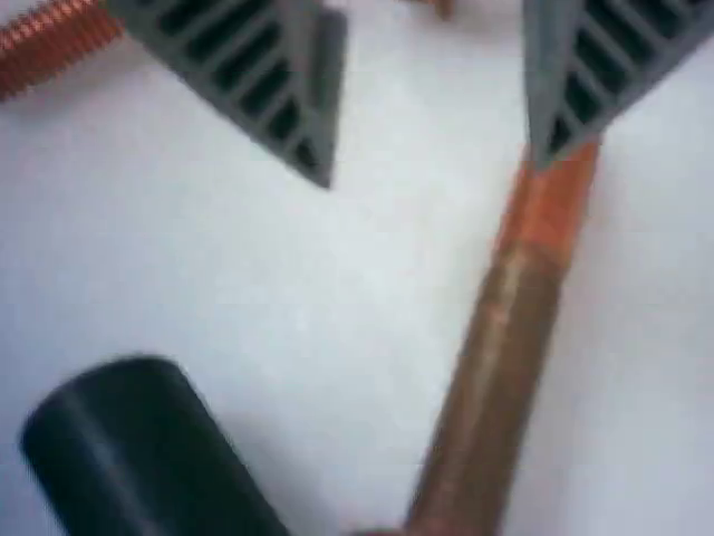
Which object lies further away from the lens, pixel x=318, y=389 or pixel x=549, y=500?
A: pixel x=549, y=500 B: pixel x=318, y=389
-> A
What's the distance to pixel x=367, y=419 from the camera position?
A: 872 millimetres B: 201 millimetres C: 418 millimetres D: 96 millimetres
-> B
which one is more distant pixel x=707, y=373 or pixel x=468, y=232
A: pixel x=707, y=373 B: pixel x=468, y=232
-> A
